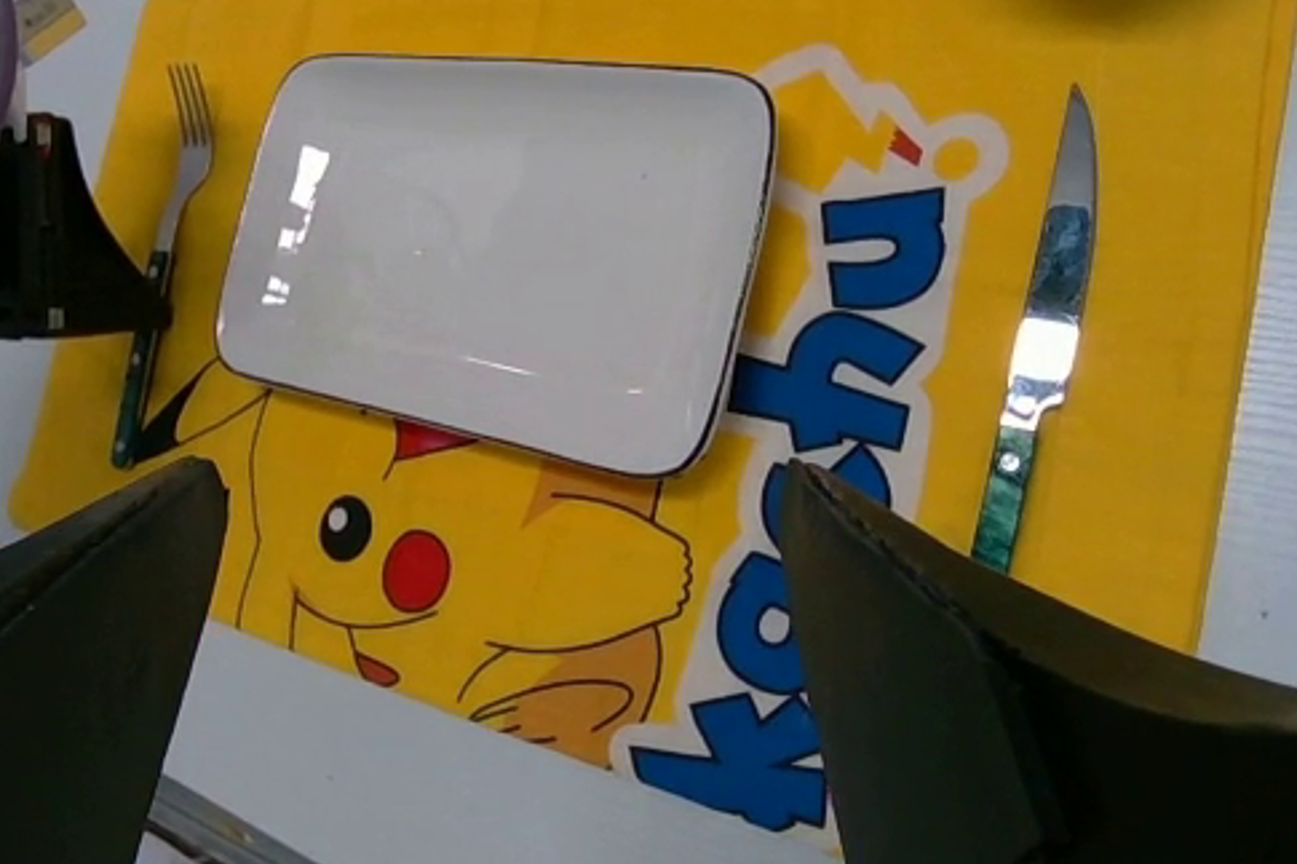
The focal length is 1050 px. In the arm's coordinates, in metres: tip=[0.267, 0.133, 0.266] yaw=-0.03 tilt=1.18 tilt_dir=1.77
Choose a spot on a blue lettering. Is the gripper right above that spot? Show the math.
Blue lettering: pixel (897, 218)
Where the gripper would land: (871, 561)
Error right in the picture ≈ 0.018 m
Error up in the picture ≈ 0.122 m
Picture right, in the arm's axes = (cos(yaw), sin(yaw)) = (cos(-0.03), sin(-0.03)) = (1.000, -0.030)
Picture up, in the arm's axes = (-sin(yaw), cos(yaw)) = (0.030, 1.000)
Move = error right × picture right + error up × picture up = 0.018 × (1.000, -0.030) + 0.122 × (0.030, 1.000) = (0.022, 0.121) m
New position = tip + move = (0.267, 0.133) + (0.022, 0.121) = (0.289, 0.254) m
Distance to move = √(0.022² + 0.121²) = 0.123 m
Lined up (within 0.02 m)? 0.123 ≥ 0.02, so no
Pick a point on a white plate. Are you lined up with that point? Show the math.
White plate: pixel (498, 250)
Where the gripper would land: (871, 561)
Error right in the picture ≈ -0.137 m
Error up in the picture ≈ 0.129 m
Picture right, in the arm's axes = (cos(yaw), sin(yaw)) = (cos(-0.03), sin(-0.03)) = (1.000, -0.030)
Picture up, in the arm's axes = (-sin(yaw), cos(yaw)) = (0.030, 1.000)
Move = error right × picture right + error up × picture up = -0.137 × (1.000, -0.030) + 0.129 × (0.030, 1.000) = (-0.133, 0.133) m
New position = tip + move = (0.267, 0.133) + (-0.133, 0.133) = (0.134, 0.266) m
Distance to move = √((-0.133)² + 0.133²) = 0.188 m
Lined up (within 0.02 m)? 0.188 ≥ 0.02, so no
